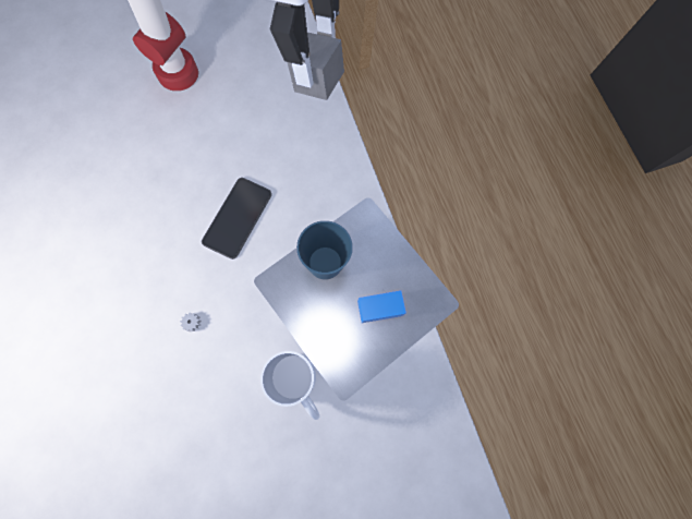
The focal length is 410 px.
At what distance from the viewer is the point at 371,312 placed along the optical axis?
0.69m

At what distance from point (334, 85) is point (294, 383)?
47.0cm

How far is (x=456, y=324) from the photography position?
1.39 metres

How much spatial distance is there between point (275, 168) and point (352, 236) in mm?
199

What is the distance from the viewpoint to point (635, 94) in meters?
1.49

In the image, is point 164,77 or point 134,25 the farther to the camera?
point 134,25

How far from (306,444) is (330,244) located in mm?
333

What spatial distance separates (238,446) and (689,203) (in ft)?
5.79

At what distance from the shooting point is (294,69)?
547mm

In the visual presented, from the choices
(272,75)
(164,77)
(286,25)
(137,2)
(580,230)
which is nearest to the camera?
(286,25)

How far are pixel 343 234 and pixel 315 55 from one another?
26.4 centimetres

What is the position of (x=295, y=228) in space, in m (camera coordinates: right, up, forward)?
(-0.092, 0.057, 0.764)

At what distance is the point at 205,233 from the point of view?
0.75 m

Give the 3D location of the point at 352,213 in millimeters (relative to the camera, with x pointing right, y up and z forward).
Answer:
(12, 87, 776)

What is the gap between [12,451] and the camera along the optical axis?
652 millimetres

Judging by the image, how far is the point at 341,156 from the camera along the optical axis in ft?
2.64

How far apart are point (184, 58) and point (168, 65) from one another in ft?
0.15

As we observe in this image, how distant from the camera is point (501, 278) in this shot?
4.710 feet

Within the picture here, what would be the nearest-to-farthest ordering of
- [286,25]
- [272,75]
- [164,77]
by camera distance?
[286,25] < [164,77] < [272,75]

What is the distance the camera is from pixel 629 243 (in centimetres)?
148.7

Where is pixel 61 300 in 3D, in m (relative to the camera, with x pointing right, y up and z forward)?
(-0.489, -0.070, 0.714)

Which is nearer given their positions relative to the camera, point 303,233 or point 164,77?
point 303,233

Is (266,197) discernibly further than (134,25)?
No
